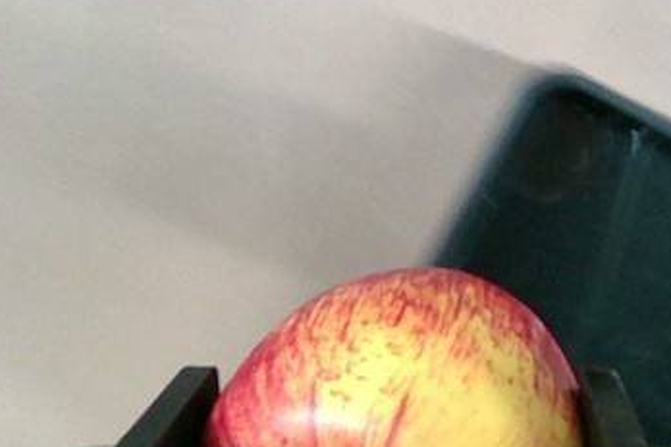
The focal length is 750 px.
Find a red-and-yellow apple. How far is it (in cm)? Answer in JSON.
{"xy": [396, 442], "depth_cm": 11.9}
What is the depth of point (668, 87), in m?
0.315
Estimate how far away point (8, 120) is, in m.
0.380
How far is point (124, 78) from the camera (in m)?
0.364
